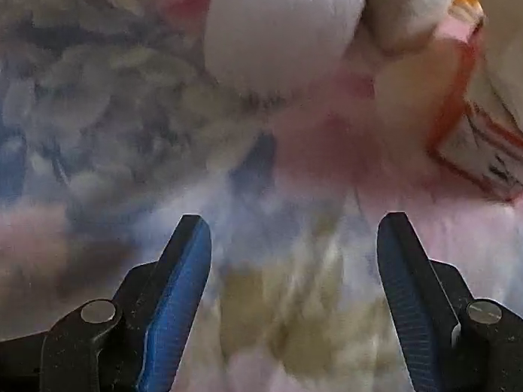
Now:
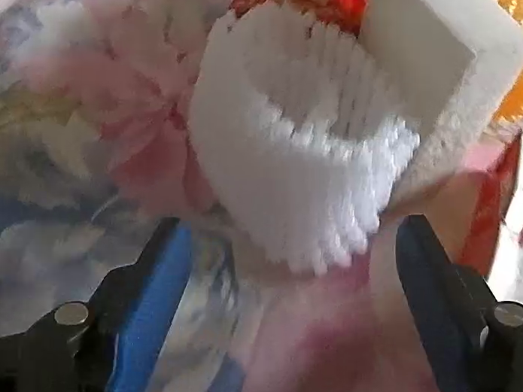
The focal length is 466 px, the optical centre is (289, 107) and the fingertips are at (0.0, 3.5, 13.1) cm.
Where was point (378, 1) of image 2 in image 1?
out of view
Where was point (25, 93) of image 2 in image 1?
out of view
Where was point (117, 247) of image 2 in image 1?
[166, 60]
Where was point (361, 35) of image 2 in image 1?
out of view
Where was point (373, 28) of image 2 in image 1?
out of view
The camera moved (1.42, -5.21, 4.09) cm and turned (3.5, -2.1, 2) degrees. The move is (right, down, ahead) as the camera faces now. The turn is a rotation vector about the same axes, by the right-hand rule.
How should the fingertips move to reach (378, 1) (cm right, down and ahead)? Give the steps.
In image 1: out of view, so can't triangulate
Depth: about 13.7 cm
Right of the camera = (x - centre x) * depth / focal length = (378 - 289) * 13.7 / 466 = 2.6 cm
Down from the camera = (y - centre y) * depth / focal length = (1 - 107) * 13.7 / 466 = -3.1 cm
Offset = (right, down, depth) - fingertips = (2.6, -3.1, 13.7) - (0.0, 3.5, 13.1) = (2.6, -6.6, 0.6) cm
Between the fingers? no
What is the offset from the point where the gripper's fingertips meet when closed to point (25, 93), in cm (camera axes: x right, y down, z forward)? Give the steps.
In image 1: out of view, so can't triangulate
Depth: about 17.3 cm
Right of the camera: about -11.0 cm
Down from the camera: about -0.6 cm
Offset = (right, down, depth) - fingertips = (-11.0, -0.6, 17.3) - (0.0, 3.5, 13.1) = (-11.0, -4.1, 4.2) cm
Between the fingers? no
